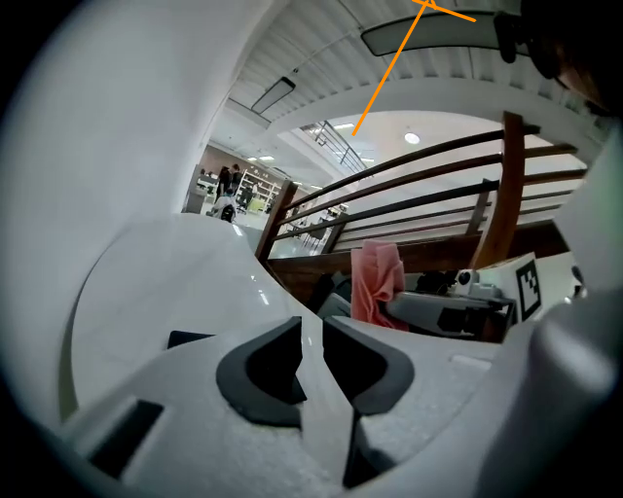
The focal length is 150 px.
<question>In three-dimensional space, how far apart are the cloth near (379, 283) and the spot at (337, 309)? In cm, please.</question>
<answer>That's roughly 101 centimetres.</answer>
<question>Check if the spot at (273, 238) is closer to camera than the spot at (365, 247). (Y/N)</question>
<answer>N</answer>
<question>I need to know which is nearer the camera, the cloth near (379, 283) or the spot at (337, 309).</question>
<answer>The cloth near (379, 283).</answer>
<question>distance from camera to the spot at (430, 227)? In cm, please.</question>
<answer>It's 176 centimetres away.</answer>
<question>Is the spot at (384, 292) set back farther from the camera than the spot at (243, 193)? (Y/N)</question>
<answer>N</answer>
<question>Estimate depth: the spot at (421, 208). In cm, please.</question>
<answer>I'd estimate 192 centimetres.</answer>
